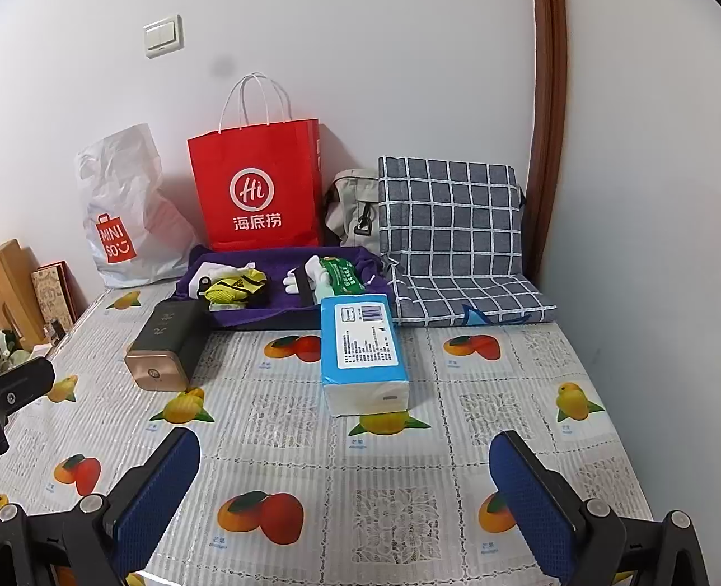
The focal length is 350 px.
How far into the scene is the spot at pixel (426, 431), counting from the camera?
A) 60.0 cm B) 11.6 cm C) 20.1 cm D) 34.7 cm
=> D
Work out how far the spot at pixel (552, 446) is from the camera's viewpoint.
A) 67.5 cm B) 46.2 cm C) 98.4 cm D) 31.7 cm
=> D
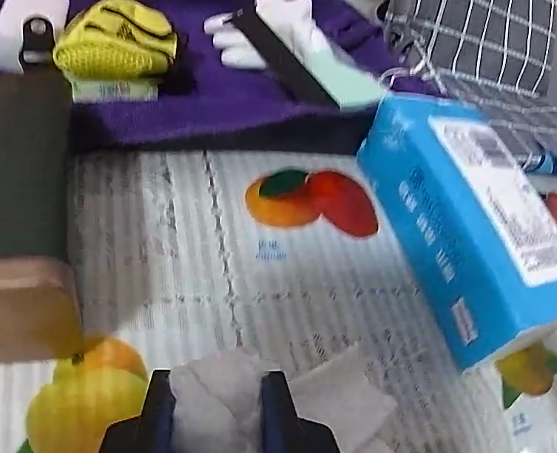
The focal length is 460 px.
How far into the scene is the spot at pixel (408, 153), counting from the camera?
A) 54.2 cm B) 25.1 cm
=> B
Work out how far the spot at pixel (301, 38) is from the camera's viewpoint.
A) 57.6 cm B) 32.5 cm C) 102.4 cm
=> B
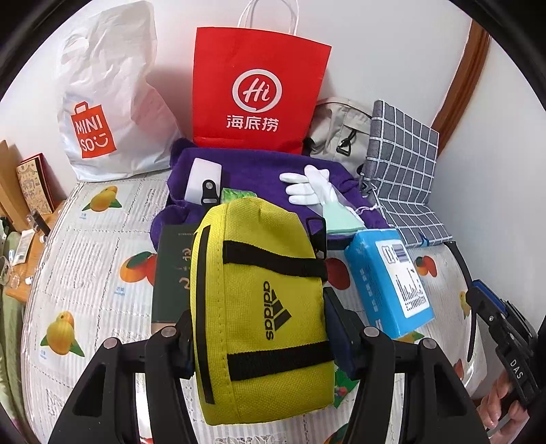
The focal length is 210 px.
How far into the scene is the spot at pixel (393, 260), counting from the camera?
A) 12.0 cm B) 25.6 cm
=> B
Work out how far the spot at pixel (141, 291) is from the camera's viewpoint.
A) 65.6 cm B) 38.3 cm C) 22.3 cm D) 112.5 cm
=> C
